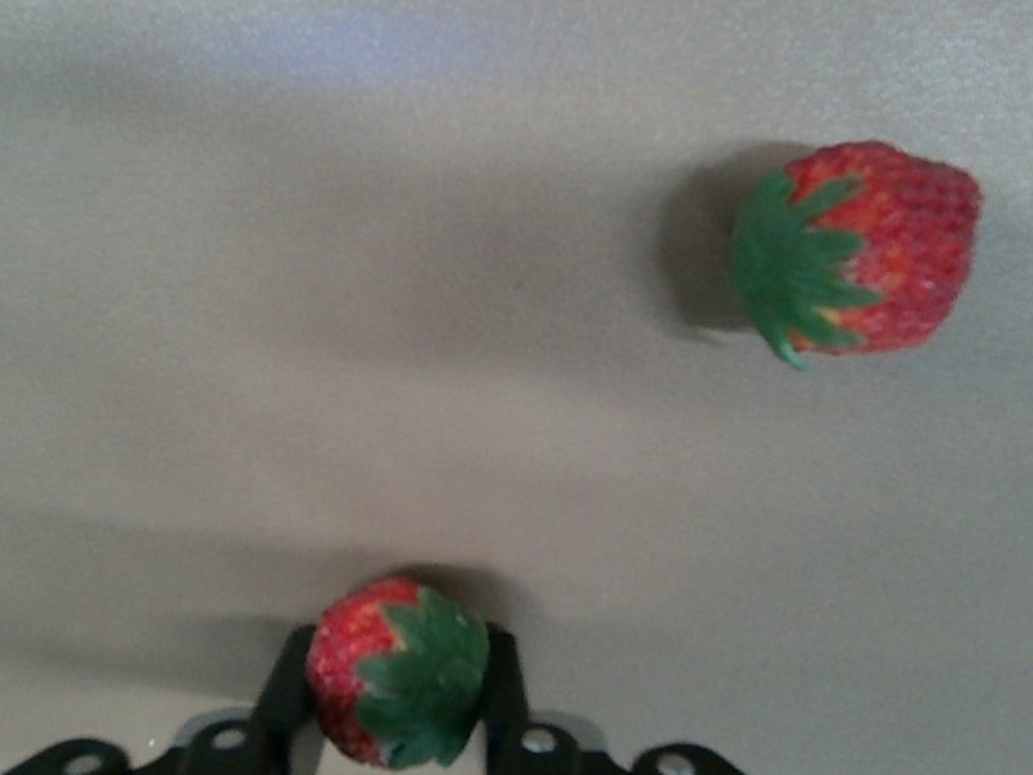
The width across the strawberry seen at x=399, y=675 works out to 30 mm.
